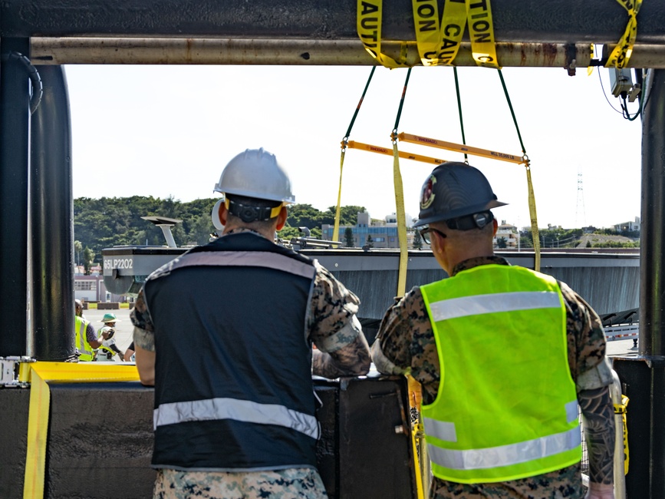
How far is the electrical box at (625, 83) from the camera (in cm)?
456.6
